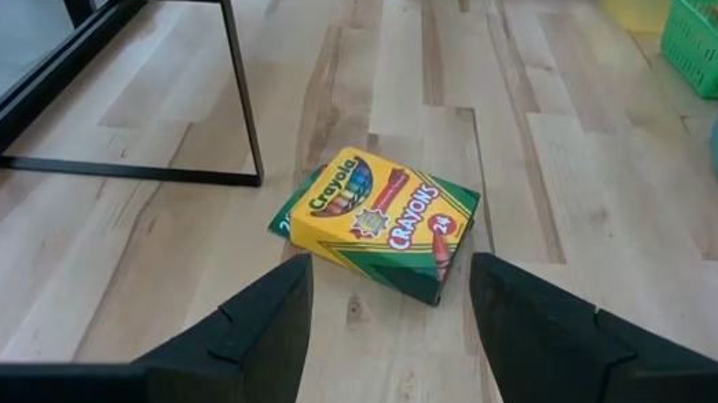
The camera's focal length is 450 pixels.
the depth at the spot at pixel 644,101? Answer: roughly 39.4 centimetres
Is the spot at pixel 279,222 at less than 13 centimetres from the camera? Reply YES or NO. Answer: NO
how far apart the spot at pixel 644,101 and the spot at pixel 279,222 Answer: roughly 33.9 centimetres
depth check: the spot at pixel 557,101 vs the spot at pixel 162,195, which is farther Answer: the spot at pixel 557,101
Compute the depth of the spot at pixel 574,29 in camera coordinates. Answer: roughly 48.0 centimetres
How far from the camera would you say the spot at pixel 410,237 is? Answer: roughly 25.5 centimetres
What's the z-distance of the spot at pixel 220,227 from the camera? Answer: roughly 28.9 centimetres
Give an estimate of the distance between the spot at pixel 574,29 and the spot at pixel 557,101. Answer: roughly 14.5 centimetres
